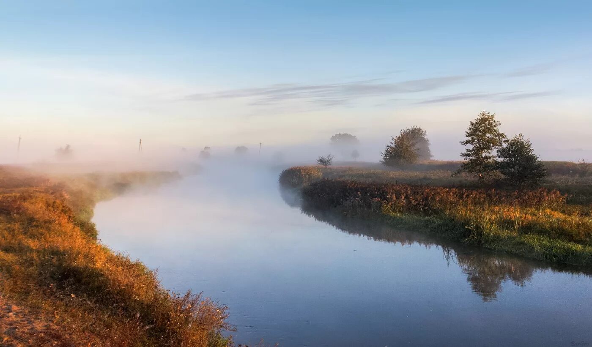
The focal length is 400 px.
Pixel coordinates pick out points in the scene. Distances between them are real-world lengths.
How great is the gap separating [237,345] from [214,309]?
82 centimetres

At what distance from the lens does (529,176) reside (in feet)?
82.4

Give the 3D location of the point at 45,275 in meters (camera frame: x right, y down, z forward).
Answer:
(-5.16, 2.11, 8.29)

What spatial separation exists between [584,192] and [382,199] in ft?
38.6

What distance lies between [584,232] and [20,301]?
17.1 metres

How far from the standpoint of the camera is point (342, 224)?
21812mm

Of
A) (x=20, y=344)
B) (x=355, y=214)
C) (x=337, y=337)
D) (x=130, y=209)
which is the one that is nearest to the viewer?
(x=20, y=344)

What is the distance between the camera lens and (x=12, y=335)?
5.89 meters

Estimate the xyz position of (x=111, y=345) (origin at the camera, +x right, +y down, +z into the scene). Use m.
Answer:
(-2.73, 2.55, 5.95)

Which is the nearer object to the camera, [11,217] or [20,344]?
[20,344]

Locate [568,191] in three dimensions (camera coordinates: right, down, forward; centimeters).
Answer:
(1630, 106, 2408)

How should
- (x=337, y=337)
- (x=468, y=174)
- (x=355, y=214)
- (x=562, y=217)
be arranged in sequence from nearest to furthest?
(x=337, y=337) → (x=562, y=217) → (x=355, y=214) → (x=468, y=174)

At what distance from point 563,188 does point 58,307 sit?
27.3 metres

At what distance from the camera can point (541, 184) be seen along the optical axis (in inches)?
1047

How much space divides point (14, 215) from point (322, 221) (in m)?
14.8

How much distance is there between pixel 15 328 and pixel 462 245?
48.0 ft

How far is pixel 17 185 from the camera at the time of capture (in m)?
27.5

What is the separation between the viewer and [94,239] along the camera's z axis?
14.5 metres

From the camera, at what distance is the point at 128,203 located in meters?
31.8

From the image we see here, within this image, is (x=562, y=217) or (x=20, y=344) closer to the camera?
(x=20, y=344)

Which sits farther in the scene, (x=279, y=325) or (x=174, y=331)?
(x=279, y=325)

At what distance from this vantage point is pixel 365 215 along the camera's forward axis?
22.4m

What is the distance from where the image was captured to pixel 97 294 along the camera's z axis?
25.7 feet
